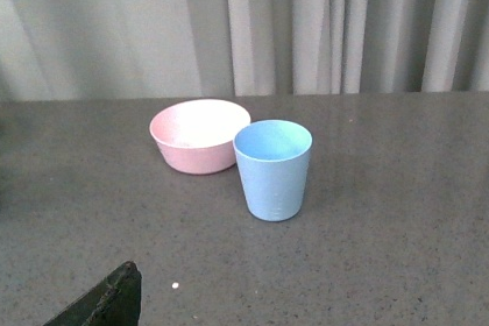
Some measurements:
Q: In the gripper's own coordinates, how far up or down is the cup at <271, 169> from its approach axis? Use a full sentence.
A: In gripper coordinates, the vertical correction needed to align with the cup at <271, 169> is 5.7 inches down.
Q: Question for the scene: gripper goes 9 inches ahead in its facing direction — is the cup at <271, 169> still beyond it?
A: yes
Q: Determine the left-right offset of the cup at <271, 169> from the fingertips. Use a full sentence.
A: The lateral shift required before the jaws line up with the cup at <271, 169> is 1.1 inches to the left.
